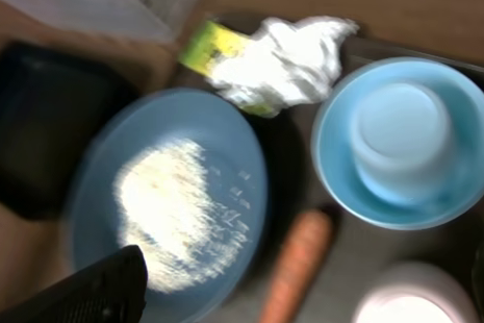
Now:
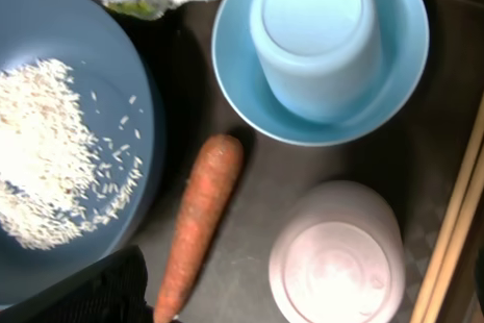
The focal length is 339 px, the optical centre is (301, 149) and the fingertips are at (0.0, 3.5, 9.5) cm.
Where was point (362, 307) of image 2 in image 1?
out of view
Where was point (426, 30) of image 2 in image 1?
out of view
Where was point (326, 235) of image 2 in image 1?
[402, 308]
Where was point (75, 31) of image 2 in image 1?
[213, 123]
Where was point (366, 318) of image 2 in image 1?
out of view
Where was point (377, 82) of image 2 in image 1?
[457, 171]
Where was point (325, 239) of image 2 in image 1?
[402, 311]
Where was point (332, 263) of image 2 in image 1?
out of view
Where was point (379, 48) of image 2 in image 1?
[455, 148]
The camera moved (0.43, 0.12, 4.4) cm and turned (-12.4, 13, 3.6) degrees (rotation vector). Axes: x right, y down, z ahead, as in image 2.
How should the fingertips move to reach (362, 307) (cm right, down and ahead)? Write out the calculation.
In image 1: out of view, so can't triangulate
Estimated depth ≈ 13.3 cm
Right of the camera = (x − centre x) × depth / focal length = (362 − 301) × 13.3 / 339 = 2.4 cm
Down from the camera = (y − centre y) × depth / focal length = (307 − 149) × 13.3 / 339 = 6.2 cm
From the fingertips = (right, down, depth) − fingertips = (2.4, 6.2, 13.3) − (0.0, 3.5, 9.5) = (2.4, 2.7, 3.8) cm
Would the fingertips close on that exact spot? no
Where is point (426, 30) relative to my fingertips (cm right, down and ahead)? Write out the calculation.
In image 1: out of view, so can't triangulate
Estimated depth ≈ 17.7 cm
Right of the camera = (x − centre x) × depth / focal length = (426 − 301) × 17.7 / 339 = 6.5 cm
Down from the camera = (y − centre y) × depth / focal length = (30 − 149) × 17.7 / 339 = -6.2 cm
From the fingertips = (right, down, depth) − fingertips = (6.5, -6.2, 17.7) − (0.0, 3.5, 9.5) = (6.5, -9.7, 8.2) cm
Would the fingertips close on that exact spot? no
